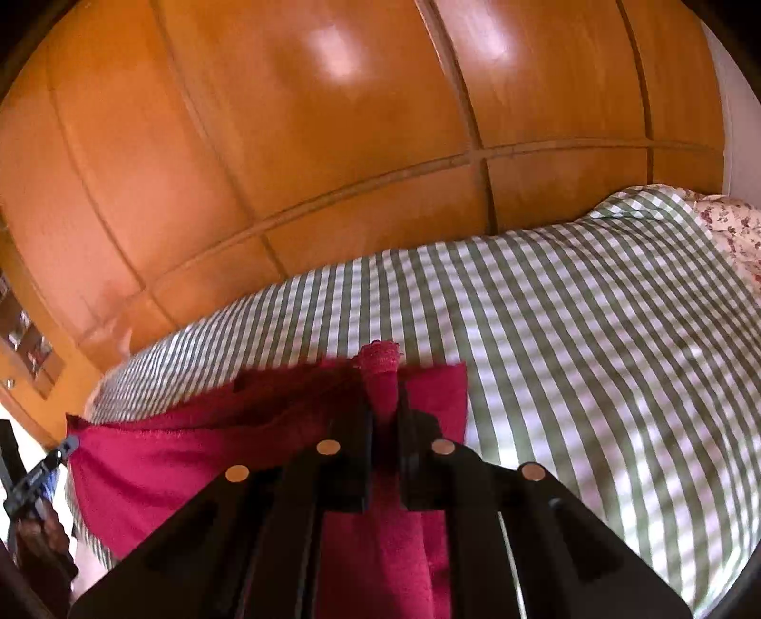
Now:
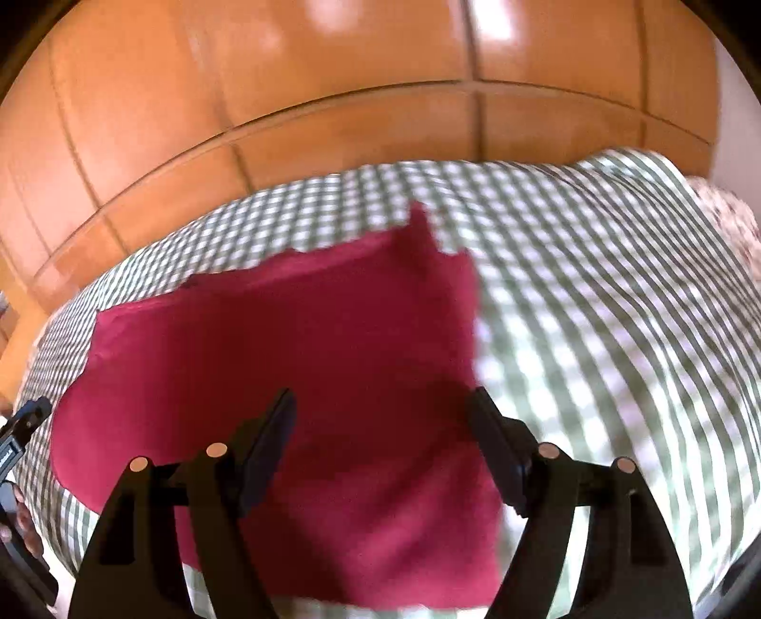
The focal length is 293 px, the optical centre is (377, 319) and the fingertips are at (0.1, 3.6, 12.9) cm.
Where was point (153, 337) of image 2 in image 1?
[201, 428]
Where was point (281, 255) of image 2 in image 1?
[317, 362]
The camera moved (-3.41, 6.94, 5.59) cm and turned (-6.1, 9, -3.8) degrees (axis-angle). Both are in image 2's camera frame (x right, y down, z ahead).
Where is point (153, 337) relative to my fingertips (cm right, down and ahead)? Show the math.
In image 1: (201, 428)
Lens distortion: too large to triangulate
Depth by eye: about 22.9 cm
Right of the camera: about -22.3 cm
Down from the camera: about 1.8 cm
Offset = (right, down, depth) - fingertips = (-22.3, 1.8, 22.9) - (0.1, 3.6, 12.9) = (-22.4, -1.8, 10.0) cm
Between the fingers? no
